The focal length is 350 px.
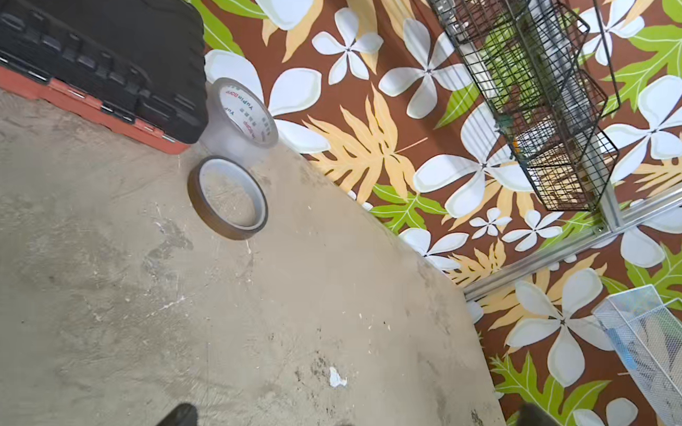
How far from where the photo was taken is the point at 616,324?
645mm

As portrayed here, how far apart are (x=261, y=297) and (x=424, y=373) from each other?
1.085 feet

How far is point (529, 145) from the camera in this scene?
61.4 cm

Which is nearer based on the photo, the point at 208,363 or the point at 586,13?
the point at 208,363

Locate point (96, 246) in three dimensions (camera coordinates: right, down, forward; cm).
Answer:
(-18.2, 2.4, 27.0)

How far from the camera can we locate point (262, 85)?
0.54m

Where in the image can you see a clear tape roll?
[240,118]

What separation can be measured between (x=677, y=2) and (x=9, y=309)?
79.6cm

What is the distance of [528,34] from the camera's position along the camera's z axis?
1.595 ft

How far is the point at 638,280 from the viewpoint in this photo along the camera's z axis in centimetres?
73.9

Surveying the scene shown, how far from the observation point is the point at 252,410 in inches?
11.74

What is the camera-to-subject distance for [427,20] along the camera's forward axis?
1.612 feet

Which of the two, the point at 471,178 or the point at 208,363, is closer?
the point at 208,363

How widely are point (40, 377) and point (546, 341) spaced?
3.014 feet

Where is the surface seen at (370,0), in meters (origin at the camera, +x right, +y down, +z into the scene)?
(0.040, -0.261, 0.470)

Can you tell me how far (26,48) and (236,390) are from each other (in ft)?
0.92

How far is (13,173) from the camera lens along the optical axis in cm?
25.3

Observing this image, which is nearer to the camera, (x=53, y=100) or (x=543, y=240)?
(x=53, y=100)
